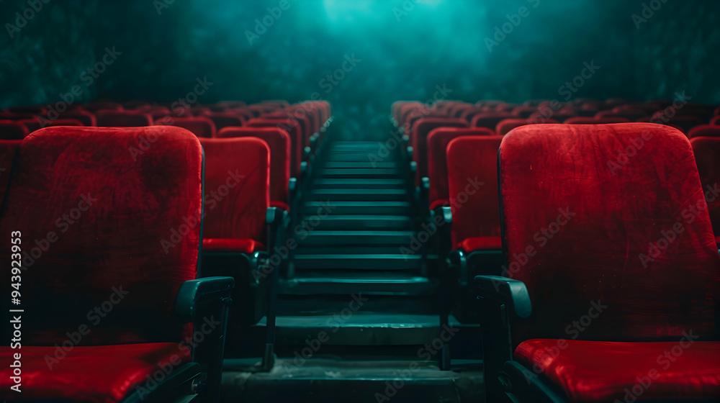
1. Find which of the red theater seat at pixel (473, 191) and the black armrest at pixel (201, 296) lies farther from the camera.
the red theater seat
2. the depth at the dim red chair in back row at pixel (243, 230) (m)?
2.96 metres
3. How far apart, point to point, are the dim red chair in back row at pixel (243, 230) and the black armrest at pixel (201, 296) (m)?
1.15 metres
4. Assess if pixel (40, 265) is at a larger distance from the camera than pixel (232, 262).
no
5. Does pixel (103, 330) lie beyond 3 metres of the camera?
no
6. Camera-to-pixel (653, 170) range (m)?
2.07 metres
